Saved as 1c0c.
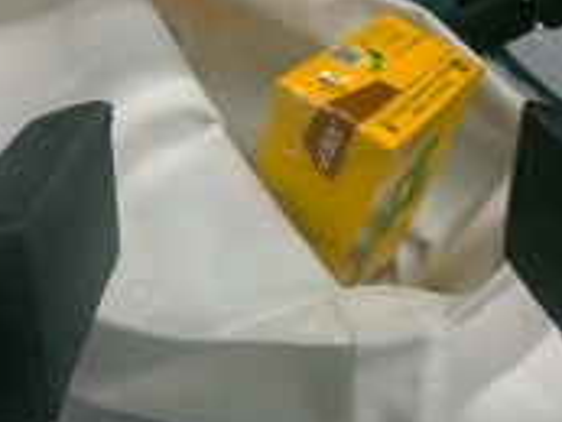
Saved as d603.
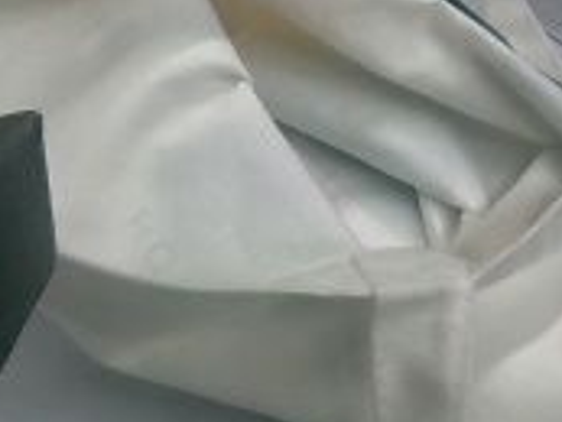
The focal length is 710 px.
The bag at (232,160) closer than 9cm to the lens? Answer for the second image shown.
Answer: No.
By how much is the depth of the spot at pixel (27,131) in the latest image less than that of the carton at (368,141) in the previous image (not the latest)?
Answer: 10cm.
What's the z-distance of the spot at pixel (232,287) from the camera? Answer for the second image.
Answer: About 15cm.
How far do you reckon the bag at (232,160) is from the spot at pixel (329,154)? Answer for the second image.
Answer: About 11cm.
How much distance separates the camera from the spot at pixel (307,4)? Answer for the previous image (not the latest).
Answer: About 25cm.
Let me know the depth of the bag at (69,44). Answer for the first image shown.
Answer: About 24cm.
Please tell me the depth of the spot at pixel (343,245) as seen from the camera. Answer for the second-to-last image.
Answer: About 22cm.
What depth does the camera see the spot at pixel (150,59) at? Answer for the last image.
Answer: About 21cm.
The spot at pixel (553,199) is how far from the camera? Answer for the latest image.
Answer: About 27cm.
